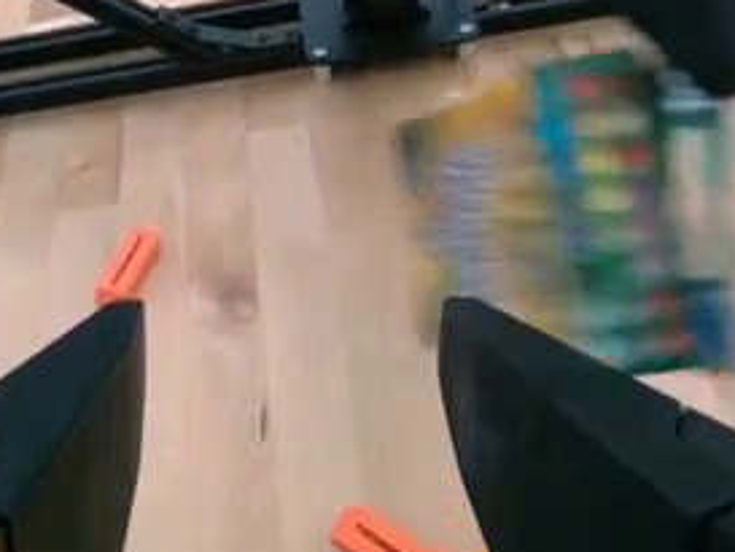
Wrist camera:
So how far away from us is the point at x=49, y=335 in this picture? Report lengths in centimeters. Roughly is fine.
Roughly 54 centimeters.
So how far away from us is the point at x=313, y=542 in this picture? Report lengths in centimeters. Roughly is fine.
Roughly 46 centimeters.
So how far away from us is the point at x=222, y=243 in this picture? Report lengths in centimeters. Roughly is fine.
Roughly 57 centimeters.
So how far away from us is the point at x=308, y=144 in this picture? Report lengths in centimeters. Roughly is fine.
Roughly 62 centimeters.
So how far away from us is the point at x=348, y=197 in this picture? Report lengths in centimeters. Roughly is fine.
Roughly 59 centimeters.
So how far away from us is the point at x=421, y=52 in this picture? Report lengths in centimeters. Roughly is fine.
Roughly 65 centimeters.
